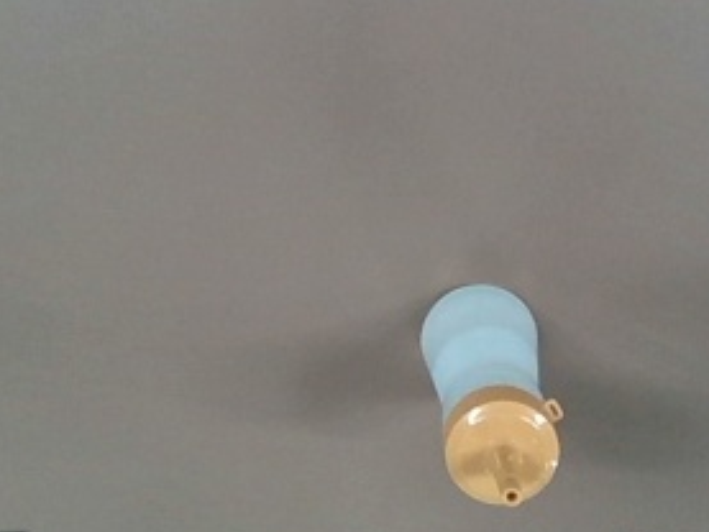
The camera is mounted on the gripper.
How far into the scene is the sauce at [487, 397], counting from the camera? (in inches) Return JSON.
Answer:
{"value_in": 18.3}
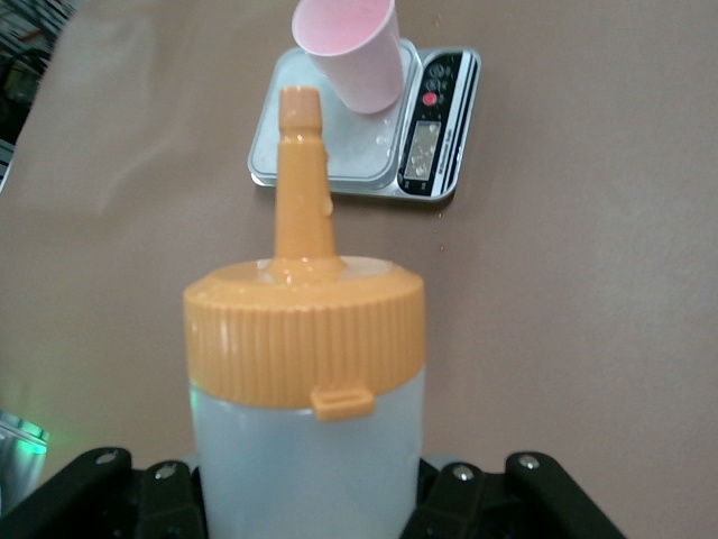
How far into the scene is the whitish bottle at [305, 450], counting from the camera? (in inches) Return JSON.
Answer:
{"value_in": 2.9}
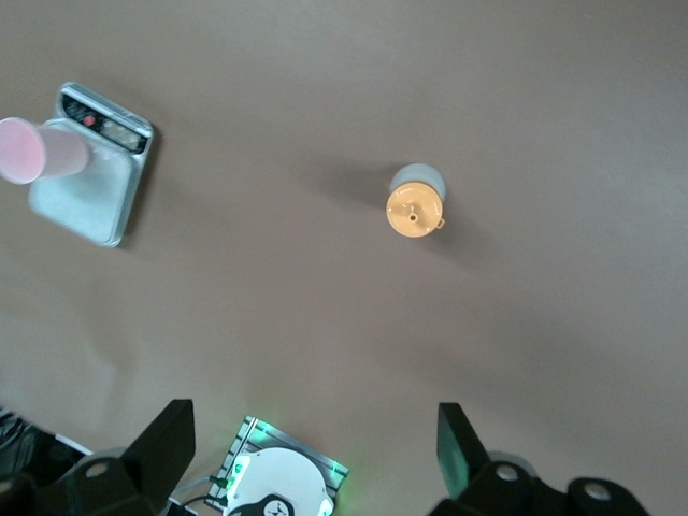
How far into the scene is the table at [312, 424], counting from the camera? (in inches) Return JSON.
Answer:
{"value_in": 26.8}
